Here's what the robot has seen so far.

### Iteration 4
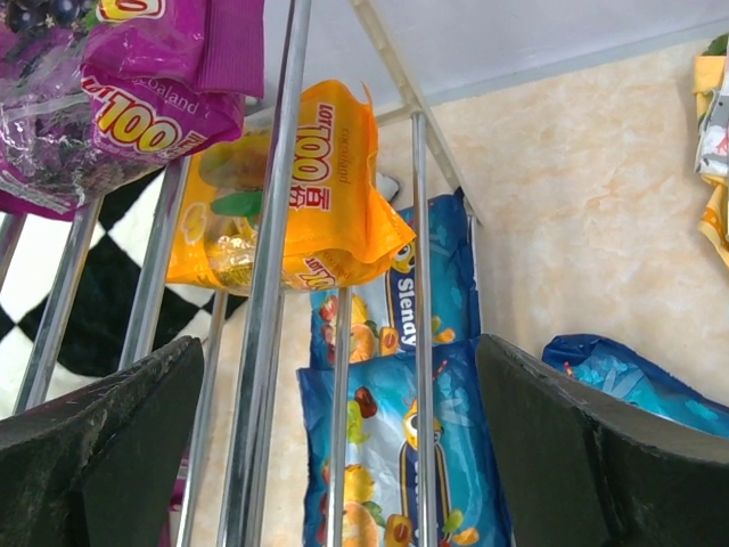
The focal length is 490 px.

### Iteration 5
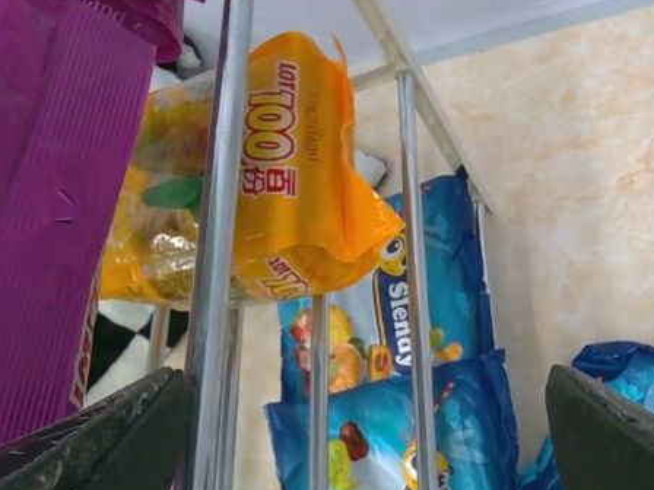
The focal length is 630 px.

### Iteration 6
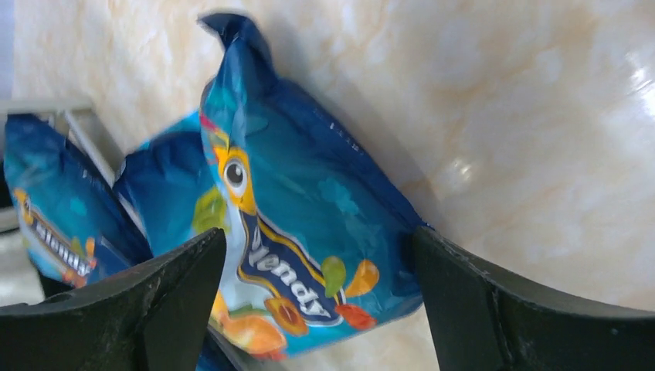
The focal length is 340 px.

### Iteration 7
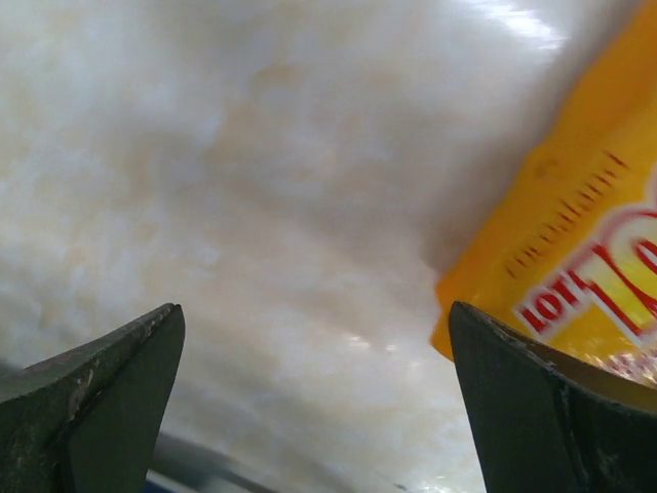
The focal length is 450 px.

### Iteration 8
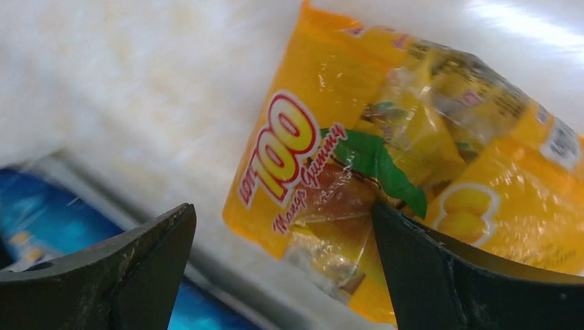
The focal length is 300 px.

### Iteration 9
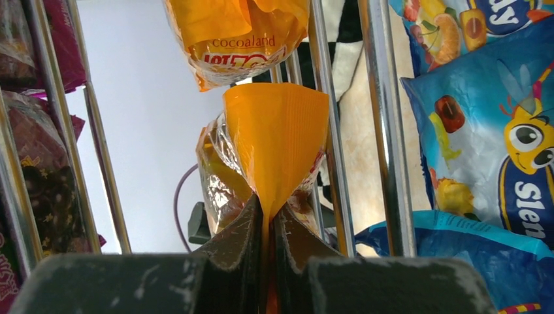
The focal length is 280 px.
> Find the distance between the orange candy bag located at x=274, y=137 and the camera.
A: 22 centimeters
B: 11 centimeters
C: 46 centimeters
B
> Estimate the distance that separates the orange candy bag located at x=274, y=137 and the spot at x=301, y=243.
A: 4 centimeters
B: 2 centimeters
A
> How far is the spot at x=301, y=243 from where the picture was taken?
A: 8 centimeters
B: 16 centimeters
A
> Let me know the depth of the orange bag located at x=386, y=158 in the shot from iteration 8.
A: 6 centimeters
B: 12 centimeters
B
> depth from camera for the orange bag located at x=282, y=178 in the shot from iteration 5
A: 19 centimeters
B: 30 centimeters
B
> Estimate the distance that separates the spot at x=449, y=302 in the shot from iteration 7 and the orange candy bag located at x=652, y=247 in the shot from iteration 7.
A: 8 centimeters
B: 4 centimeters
A
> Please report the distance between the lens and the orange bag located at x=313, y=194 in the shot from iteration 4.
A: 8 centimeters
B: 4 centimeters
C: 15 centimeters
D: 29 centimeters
D
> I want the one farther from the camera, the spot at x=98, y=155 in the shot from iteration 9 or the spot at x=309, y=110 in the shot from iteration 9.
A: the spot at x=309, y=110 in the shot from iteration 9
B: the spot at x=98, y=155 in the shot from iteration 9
B
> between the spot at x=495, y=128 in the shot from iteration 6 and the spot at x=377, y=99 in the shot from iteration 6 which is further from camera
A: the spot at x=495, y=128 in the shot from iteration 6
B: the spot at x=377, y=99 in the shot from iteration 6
B
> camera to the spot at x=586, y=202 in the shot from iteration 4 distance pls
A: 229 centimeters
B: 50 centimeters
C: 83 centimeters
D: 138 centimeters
B
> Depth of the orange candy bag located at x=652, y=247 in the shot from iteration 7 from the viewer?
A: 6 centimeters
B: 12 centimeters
B
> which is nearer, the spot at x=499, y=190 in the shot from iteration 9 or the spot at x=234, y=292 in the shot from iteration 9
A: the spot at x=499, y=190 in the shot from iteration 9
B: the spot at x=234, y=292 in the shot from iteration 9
B
